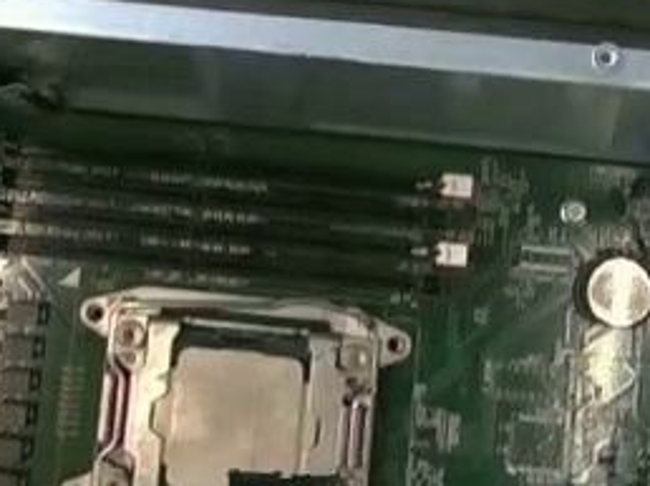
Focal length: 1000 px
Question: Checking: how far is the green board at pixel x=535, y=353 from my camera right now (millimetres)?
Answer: Estimated at 325 millimetres.

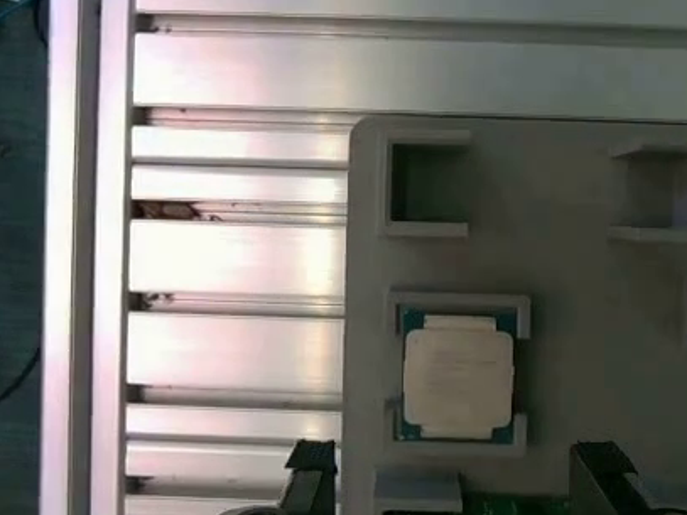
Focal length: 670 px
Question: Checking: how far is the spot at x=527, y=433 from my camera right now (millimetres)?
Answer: Estimated at 277 millimetres.

